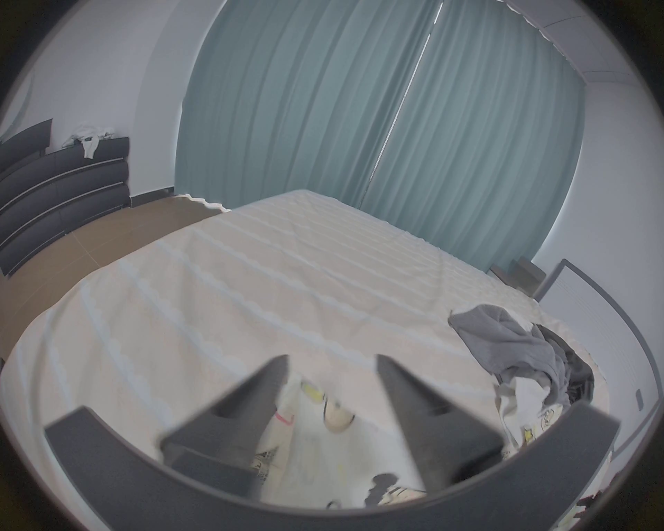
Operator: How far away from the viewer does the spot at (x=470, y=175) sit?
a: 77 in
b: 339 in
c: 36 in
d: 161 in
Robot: c
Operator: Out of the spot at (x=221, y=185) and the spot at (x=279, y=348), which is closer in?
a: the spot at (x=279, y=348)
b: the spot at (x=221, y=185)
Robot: a
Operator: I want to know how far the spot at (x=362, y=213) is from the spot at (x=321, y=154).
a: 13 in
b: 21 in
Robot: b
